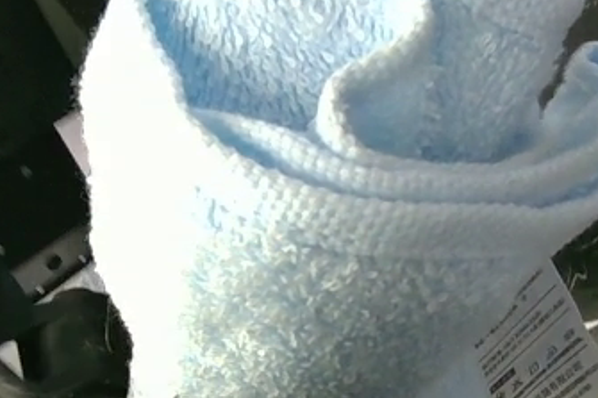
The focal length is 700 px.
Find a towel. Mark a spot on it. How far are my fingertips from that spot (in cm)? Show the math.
Where the fingertips would meet: pixel (280, 382), depth ≈ 14.9 cm
Towel: pixel (340, 168), depth ≈ 7.8 cm
Ahead = object depth − fingertip depth = 7.8 − 14.9 = -7.1 cm
Right of the fingertips ≈ 0.7 cm
Down from the fingertips ≈ -3.3 cm
Total distance = √(ahead² + right² + down²) = √((-7.1)² + 0.7² + (-3.3)²) = 7.9 cm
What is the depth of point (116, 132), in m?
0.088
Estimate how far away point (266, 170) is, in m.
0.078
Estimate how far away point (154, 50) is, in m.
0.082
